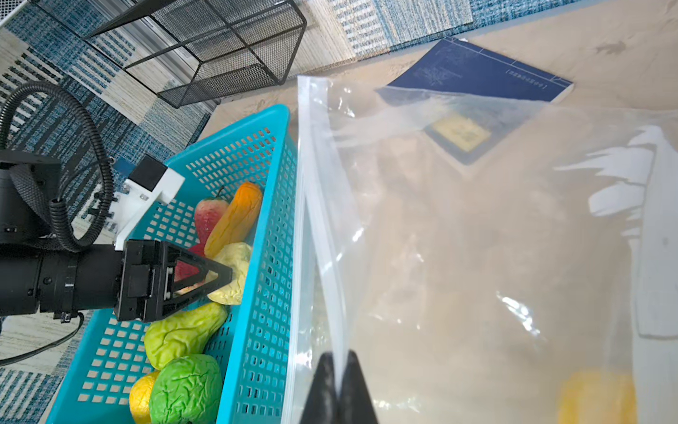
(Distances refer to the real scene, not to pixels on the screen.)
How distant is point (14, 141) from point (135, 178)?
1.428 feet

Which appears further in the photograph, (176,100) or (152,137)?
(152,137)

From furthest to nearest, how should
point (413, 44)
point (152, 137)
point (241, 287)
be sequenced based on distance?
1. point (152, 137)
2. point (413, 44)
3. point (241, 287)

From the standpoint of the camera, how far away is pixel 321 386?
0.264 feet

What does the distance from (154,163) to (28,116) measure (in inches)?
17.52

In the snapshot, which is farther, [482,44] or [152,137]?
[152,137]

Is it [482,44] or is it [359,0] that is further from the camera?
[359,0]

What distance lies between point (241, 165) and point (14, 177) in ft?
0.83

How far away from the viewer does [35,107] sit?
0.57 meters

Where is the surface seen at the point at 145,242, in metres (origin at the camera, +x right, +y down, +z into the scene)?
(-0.179, 0.026, 0.298)

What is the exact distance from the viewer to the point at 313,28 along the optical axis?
1.779 feet

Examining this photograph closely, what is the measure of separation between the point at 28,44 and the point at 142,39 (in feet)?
0.63

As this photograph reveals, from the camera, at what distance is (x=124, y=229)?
1.008ft

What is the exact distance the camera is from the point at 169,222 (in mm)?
478

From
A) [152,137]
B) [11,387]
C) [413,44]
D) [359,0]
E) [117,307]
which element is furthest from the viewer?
[152,137]

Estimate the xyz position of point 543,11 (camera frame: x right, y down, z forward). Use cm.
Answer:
(25.5, -23.5, 38.8)

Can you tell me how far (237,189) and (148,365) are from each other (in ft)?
0.80

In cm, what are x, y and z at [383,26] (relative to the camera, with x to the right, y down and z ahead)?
(7.0, -27.7, 49.4)

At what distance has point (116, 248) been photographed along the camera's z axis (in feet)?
0.97

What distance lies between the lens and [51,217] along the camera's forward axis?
24.1 centimetres

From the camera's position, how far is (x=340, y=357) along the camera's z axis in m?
0.09

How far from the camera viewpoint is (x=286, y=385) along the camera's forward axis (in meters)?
0.31

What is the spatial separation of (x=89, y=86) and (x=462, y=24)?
0.70 meters
